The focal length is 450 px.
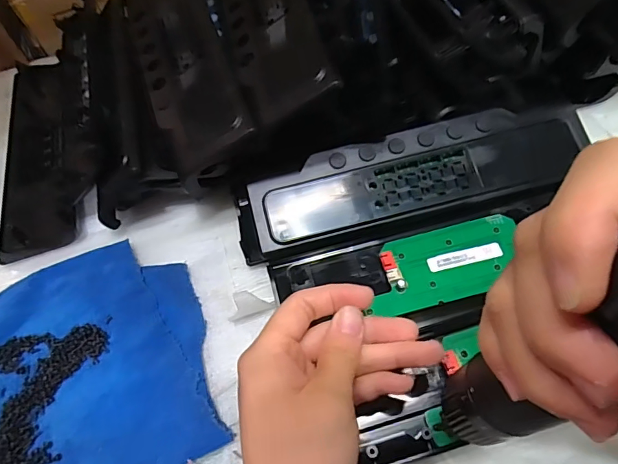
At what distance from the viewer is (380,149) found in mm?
319

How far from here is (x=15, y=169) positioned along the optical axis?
0.40 meters

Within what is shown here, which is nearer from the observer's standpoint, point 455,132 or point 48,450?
point 48,450

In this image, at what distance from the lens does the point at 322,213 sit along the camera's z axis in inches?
12.03

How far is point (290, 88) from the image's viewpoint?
28.3 cm

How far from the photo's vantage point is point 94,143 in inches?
12.15

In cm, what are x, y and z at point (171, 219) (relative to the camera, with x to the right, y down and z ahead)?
(-11.0, -1.0, 35.3)

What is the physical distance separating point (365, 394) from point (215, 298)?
0.409 feet

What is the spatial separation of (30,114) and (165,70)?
0.21 m

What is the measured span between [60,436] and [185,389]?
7.9 cm

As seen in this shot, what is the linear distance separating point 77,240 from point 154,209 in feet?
0.20

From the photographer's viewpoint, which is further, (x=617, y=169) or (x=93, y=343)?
(x=93, y=343)

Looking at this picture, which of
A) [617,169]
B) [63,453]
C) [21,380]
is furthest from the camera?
[21,380]

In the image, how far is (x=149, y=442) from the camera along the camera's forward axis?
258 millimetres

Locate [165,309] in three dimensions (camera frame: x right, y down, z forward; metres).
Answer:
(-0.098, 0.053, 0.303)

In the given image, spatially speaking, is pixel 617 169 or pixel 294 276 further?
pixel 294 276

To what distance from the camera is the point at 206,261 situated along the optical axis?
1.070 ft

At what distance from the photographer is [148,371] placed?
10.98 inches

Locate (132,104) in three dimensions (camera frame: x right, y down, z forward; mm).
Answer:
(-132, -95, 329)

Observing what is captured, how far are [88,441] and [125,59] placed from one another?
0.923 ft

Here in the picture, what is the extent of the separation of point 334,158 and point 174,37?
156 millimetres

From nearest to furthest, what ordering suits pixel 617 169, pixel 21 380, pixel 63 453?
pixel 617 169, pixel 63 453, pixel 21 380

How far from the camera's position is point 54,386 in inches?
11.16
